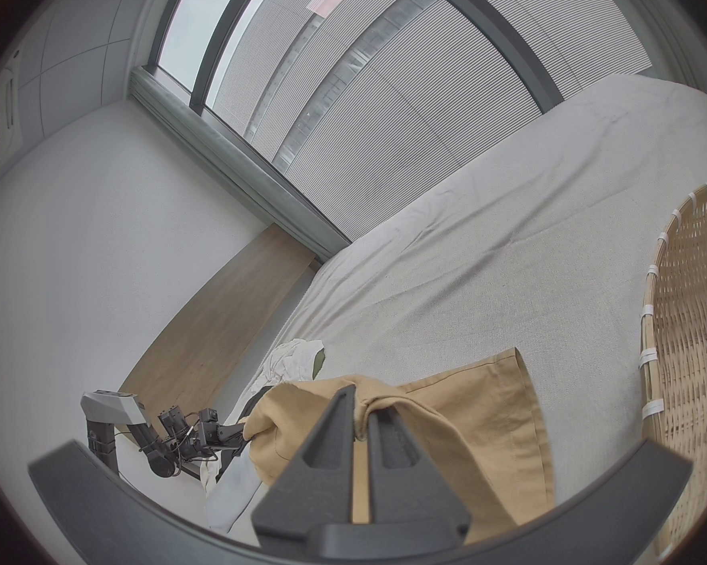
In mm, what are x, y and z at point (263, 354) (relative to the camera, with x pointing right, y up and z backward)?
(-482, -384, -1032)

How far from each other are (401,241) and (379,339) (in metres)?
0.386

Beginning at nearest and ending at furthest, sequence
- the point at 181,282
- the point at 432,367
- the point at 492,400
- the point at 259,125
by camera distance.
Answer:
the point at 492,400 → the point at 432,367 → the point at 181,282 → the point at 259,125

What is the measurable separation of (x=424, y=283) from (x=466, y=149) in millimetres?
837

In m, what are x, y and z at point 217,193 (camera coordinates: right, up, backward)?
(-0.966, 0.624, -1.243)

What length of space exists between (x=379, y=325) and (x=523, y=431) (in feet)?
1.073

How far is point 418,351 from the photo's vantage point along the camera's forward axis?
0.305 m

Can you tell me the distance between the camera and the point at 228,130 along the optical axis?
43.79 inches

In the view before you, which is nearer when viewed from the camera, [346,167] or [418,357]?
[418,357]

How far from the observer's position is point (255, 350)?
1.020 metres

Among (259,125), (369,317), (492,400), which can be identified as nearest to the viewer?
(492,400)

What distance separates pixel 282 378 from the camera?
0.569 metres

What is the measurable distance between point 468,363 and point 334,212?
1267 mm

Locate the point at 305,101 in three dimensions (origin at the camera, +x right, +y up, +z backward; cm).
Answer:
(-26.7, 98.5, -89.2)

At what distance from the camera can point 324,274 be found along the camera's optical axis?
1.232 metres

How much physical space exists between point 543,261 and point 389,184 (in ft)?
3.260

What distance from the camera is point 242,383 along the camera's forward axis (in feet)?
2.982

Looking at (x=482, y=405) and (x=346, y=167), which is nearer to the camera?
(x=482, y=405)

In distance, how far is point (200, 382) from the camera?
78.4cm

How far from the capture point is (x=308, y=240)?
54.65 inches

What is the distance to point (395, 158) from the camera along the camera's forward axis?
96.5 centimetres

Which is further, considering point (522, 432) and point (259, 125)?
point (259, 125)

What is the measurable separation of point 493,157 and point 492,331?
689 mm
